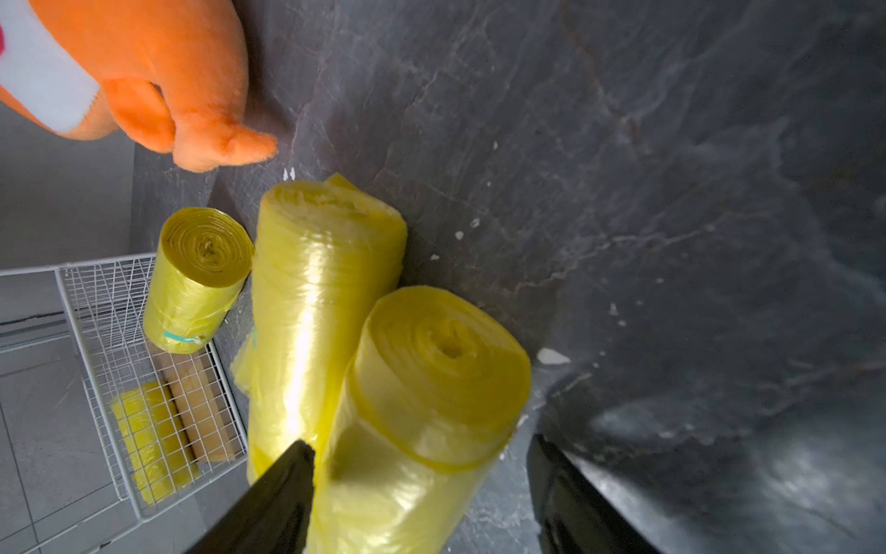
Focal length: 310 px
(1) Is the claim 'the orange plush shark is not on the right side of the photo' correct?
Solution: yes
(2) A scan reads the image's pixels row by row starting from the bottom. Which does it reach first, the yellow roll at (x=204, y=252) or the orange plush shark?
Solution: the yellow roll
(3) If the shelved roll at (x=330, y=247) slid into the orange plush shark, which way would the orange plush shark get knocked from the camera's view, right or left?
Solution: left
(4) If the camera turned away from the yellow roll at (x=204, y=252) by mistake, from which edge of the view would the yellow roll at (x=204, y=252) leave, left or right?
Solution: left
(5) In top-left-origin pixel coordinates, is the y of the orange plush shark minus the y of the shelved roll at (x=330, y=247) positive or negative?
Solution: negative
